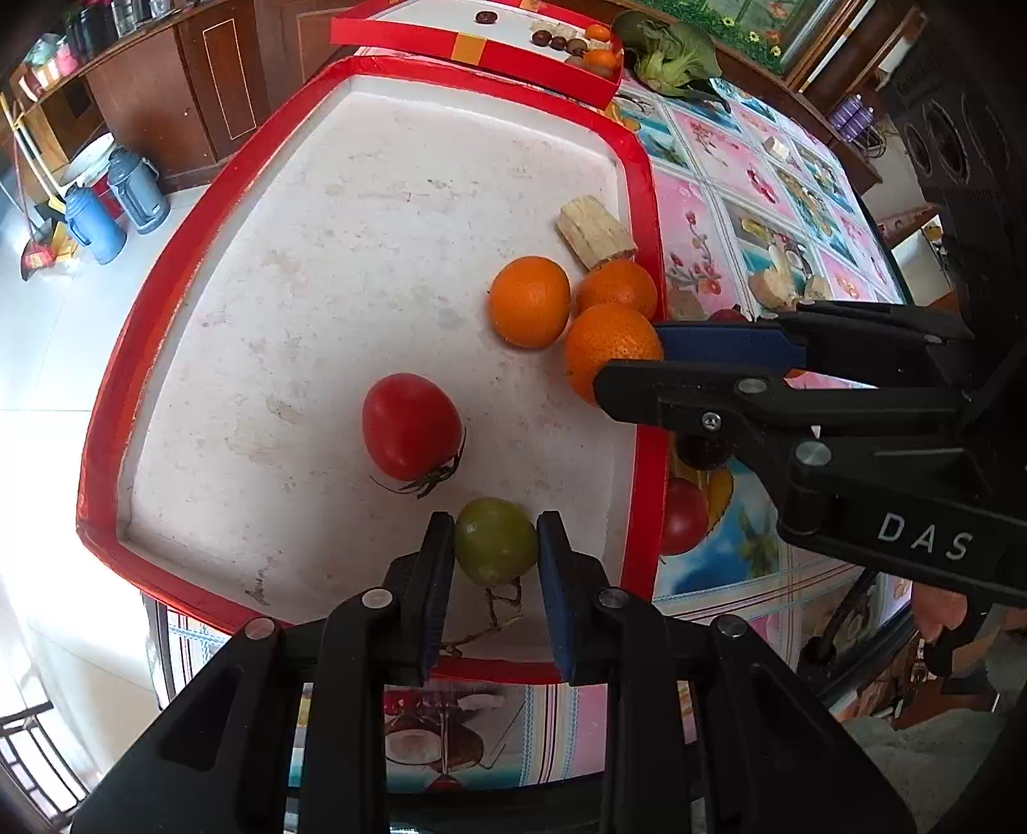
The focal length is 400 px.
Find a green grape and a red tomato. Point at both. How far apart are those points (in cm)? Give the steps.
Green grape: pixel (496, 541), depth ~ 11.0 cm
Red tomato: pixel (411, 427), depth ~ 11.5 cm
Offset in the image plane ~ 4.1 cm
Depth offset = 11.5 - 11.0 = 0.5 cm
Total distance = sqrt(offset in the image plane**2 + depth offset**2) = sqrt(4.1**2 + 0.5**2) = 4.1 cm
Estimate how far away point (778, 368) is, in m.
0.105
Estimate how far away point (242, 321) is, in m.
0.134
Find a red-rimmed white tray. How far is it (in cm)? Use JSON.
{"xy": [167, 283], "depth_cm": 10.9}
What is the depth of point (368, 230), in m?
0.160
